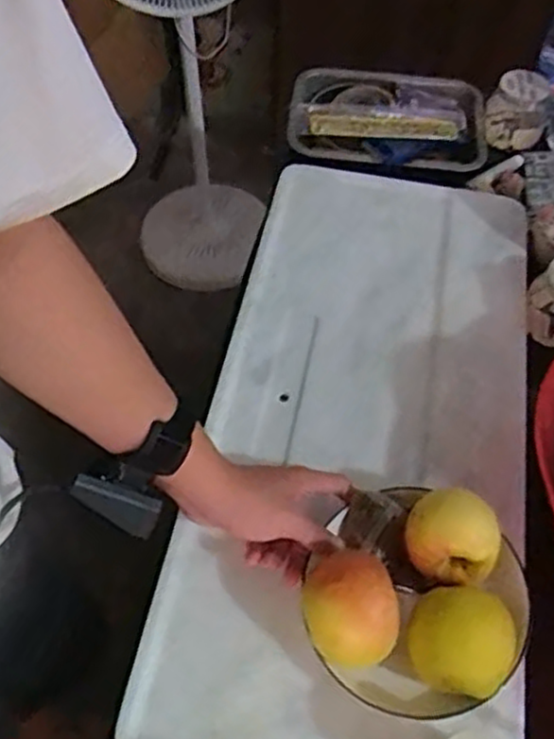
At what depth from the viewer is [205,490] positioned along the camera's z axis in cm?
56.1

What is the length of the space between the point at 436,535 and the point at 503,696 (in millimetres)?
134

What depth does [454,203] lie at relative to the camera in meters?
0.851

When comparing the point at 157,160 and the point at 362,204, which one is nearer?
the point at 362,204

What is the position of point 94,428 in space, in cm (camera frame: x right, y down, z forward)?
(-12.3, 3.9, 50.6)

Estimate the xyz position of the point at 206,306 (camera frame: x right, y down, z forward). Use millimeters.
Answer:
(-158, -144, 1668)

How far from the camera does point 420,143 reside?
0.915 metres

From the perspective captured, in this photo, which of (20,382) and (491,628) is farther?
(491,628)

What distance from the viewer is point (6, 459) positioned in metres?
0.537

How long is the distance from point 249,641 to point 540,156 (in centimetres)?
68.5

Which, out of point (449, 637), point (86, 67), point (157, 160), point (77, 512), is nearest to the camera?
point (86, 67)

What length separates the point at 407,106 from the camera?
95.7 centimetres

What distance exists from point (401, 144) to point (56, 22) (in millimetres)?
669

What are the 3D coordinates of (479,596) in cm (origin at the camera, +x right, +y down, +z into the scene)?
(14.8, 16.4, 54.0)

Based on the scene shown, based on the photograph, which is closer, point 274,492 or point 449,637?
point 449,637

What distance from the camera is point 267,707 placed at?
1.872 ft

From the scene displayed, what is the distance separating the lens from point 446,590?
55.2cm

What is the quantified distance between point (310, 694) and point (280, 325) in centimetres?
35.0

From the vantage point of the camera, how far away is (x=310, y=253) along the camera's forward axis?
807mm

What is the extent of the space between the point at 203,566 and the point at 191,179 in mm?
1307

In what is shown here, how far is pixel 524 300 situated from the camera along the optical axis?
2.605ft

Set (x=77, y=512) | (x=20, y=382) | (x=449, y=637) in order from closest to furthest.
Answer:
(x=20, y=382), (x=449, y=637), (x=77, y=512)

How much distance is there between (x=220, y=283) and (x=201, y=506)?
1.173 metres
